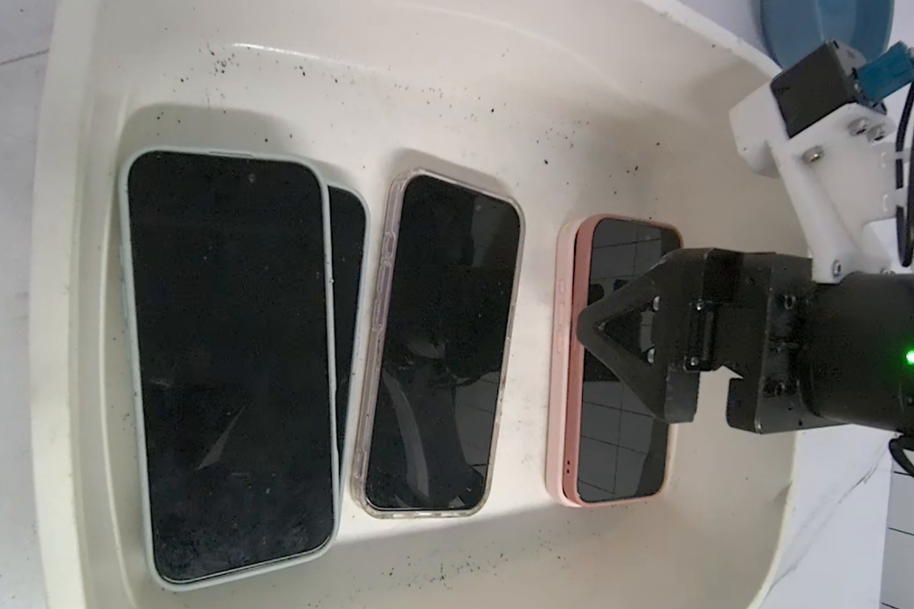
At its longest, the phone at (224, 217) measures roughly 14.9 centimetres.
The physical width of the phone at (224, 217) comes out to 7.4 centimetres.
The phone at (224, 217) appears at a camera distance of 21.4 centimetres.
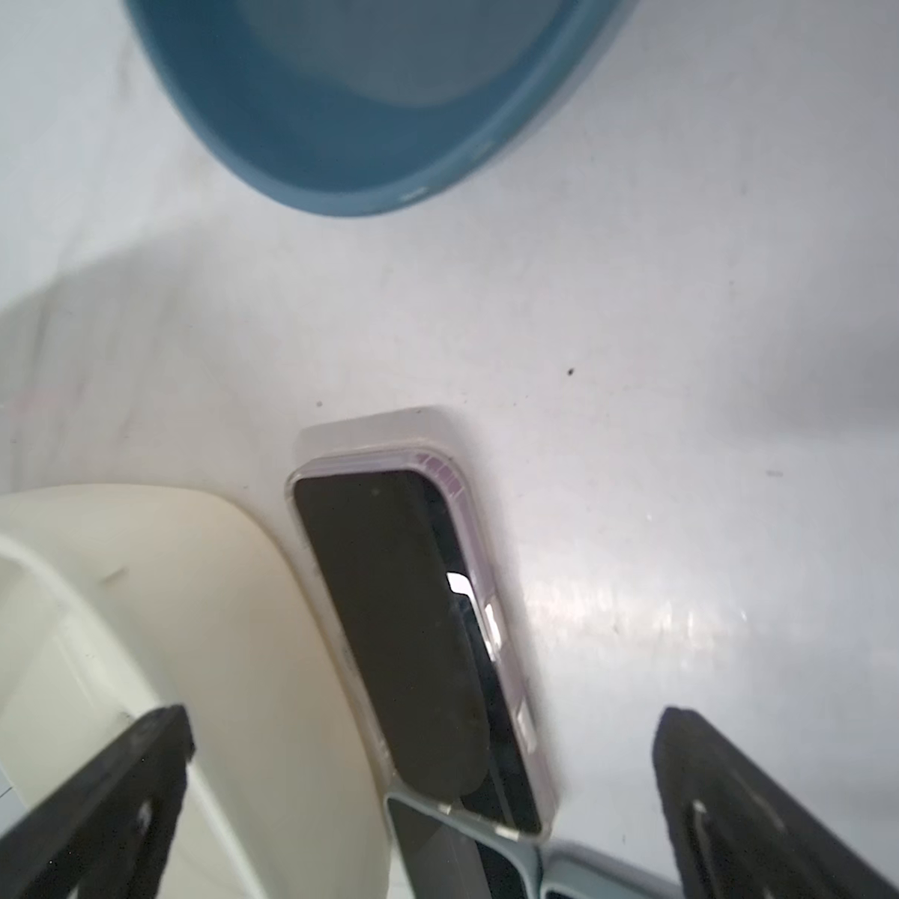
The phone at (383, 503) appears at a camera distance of 16.9 centimetres.
